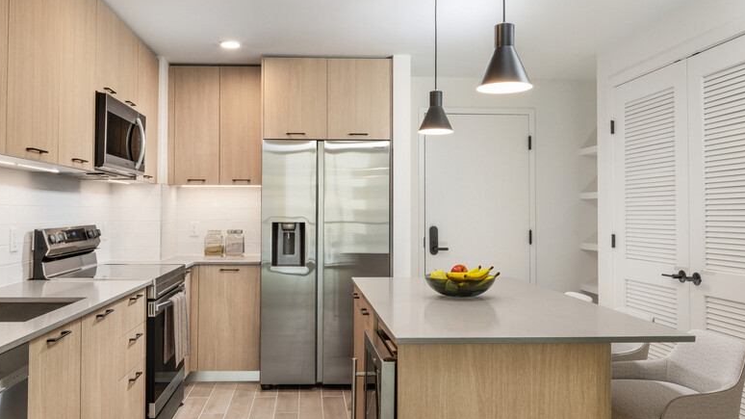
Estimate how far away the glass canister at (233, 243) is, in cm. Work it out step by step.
Edge pixels: (234, 229), (234, 256)
True span: about 22.9 cm
Span in pixels = 256 - 229 = 27 px
Focal length: about 520 px
Distance = focal length * true span / span in pixels = 520 * 22.9 / 27 = 441.0 cm
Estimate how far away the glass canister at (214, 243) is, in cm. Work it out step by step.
Edge pixels: (214, 230), (214, 256)
True span: about 21.7 cm
Span in pixels = 256 - 230 = 26 px
Distance = focal length * true span / span in pixels = 520 * 21.7 / 26 = 434.0 cm
